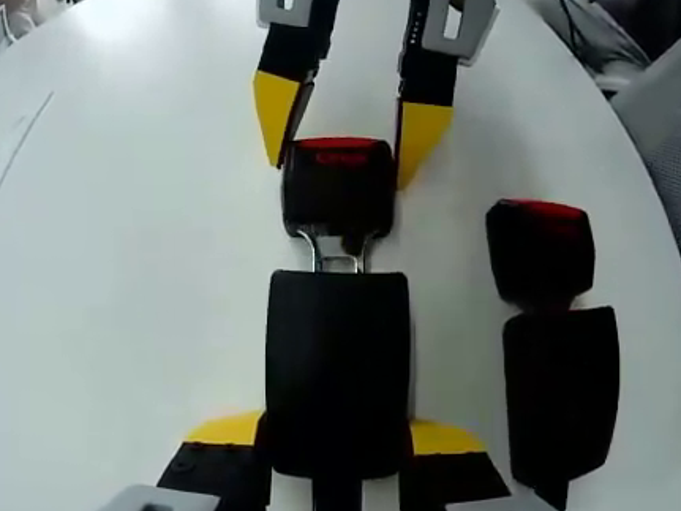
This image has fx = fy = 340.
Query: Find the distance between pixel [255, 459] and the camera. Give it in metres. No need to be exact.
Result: 0.08 metres
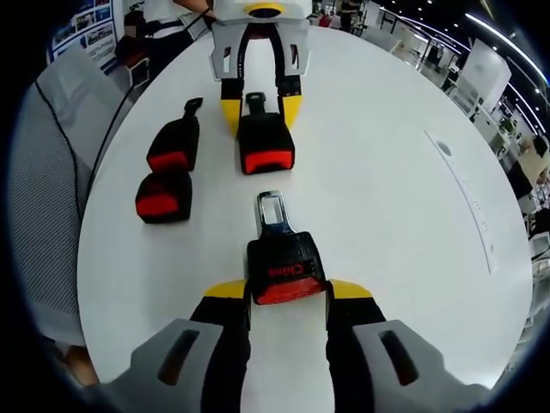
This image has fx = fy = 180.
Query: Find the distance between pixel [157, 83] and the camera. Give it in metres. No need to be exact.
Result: 0.30 metres
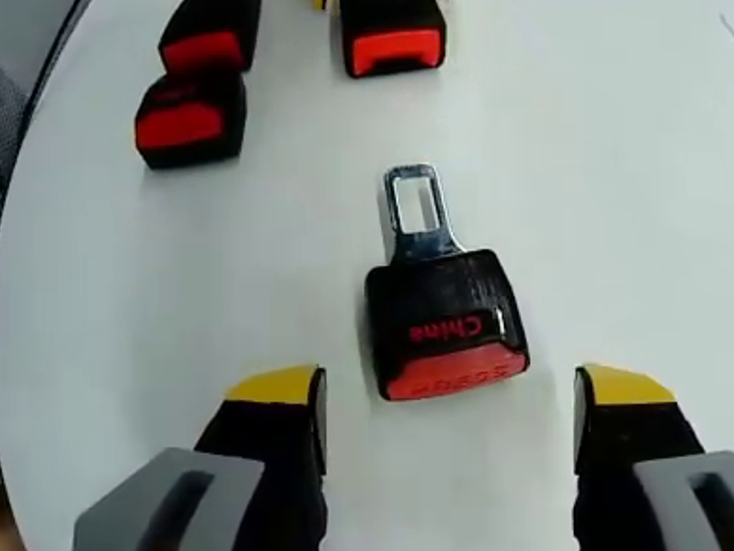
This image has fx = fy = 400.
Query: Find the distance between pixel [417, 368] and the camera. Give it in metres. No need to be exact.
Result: 0.12 metres
